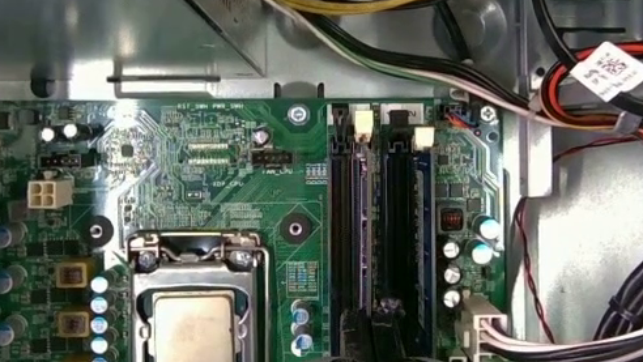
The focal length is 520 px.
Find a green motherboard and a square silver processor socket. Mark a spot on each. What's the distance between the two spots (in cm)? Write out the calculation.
Green motherboard: pixel (93, 229), depth ≈ 19.4 cm
Square silver processor socket: pixel (195, 337), depth ≈ 19.0 cm
Offset across the image ≈ 5.6 cm
Depth offset = 19.4 - 19.0 = 0.4 cm
Straight-line distance = sqrt(offset across the image^2 + depth offset^2) = sqrt(5.6^2 + 0.4^2) = 5.6 cm
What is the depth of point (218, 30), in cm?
11.5
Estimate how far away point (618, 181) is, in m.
0.219
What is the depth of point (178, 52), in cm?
14.1
